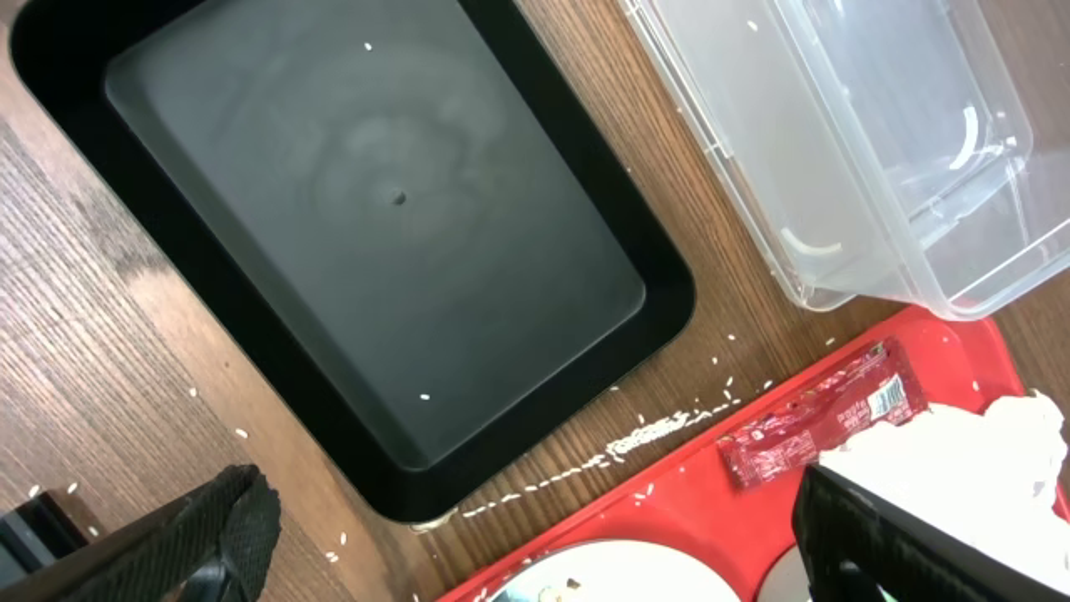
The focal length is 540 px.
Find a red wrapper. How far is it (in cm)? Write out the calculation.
Location: (866, 392)
Endpoints: (806, 391), (834, 447)
Apparent size = sqrt((834 - 806)^2 + (447 - 391)^2) = 63 px
Physical size: about 3.5 cm
Distance from the camera = focal length * physical size / apparent size = 540 * 3.5 / 63 = 30.0 cm
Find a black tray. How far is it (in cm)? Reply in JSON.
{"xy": [398, 219], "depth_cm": 28.1}
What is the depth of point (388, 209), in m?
0.28
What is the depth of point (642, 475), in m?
0.31
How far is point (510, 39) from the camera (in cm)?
27.0
